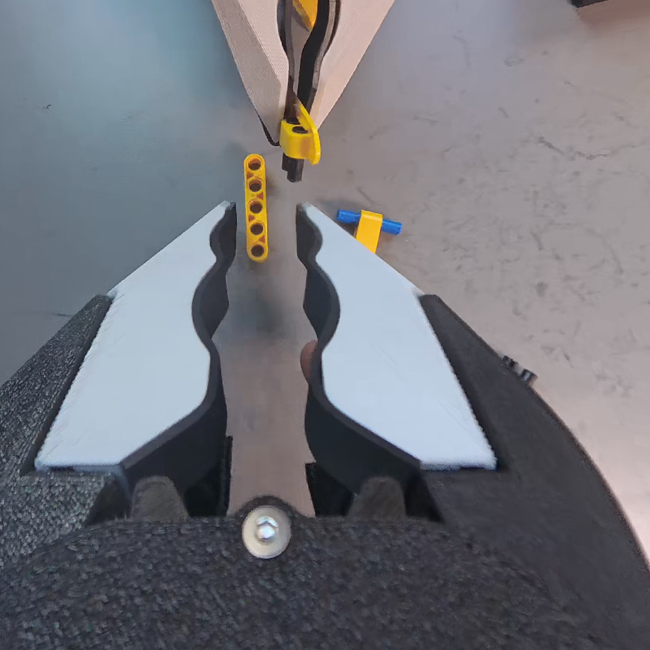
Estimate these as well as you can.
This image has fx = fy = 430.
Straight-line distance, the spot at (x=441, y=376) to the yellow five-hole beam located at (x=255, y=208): 97mm.
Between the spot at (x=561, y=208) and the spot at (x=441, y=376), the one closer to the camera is the spot at (x=441, y=376).
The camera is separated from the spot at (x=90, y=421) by 68mm.
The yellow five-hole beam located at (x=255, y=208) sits 151mm from the camera.
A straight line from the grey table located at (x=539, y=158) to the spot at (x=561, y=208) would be 21mm long.
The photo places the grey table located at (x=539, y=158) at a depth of 171mm.
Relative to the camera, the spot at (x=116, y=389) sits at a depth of 72mm.
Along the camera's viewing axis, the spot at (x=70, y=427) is 67mm out.
